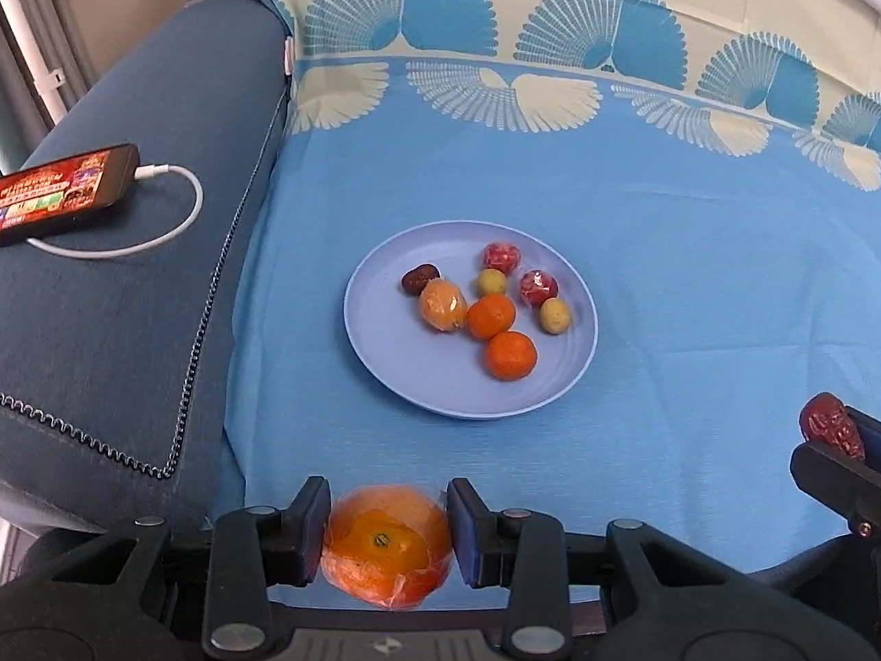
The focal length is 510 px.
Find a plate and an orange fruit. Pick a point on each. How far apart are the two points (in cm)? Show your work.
Plate: at (434, 369), depth ~ 38.0 cm
Orange fruit: at (510, 354), depth ~ 36.1 cm
Gap in the image plane ~ 5.5 cm
Depth gap = 38.0 - 36.1 = 1.9 cm
Total distance = sqrt(gap in the image plane**2 + depth gap**2) = sqrt(5.5**2 + 1.9**2) = 5.8 cm
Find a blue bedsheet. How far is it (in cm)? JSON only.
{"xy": [757, 283], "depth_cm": 42.4}
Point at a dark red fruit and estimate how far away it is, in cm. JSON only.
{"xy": [826, 422], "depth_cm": 12.1}
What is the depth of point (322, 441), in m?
0.350
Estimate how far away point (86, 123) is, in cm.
33.8
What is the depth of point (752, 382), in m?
0.361
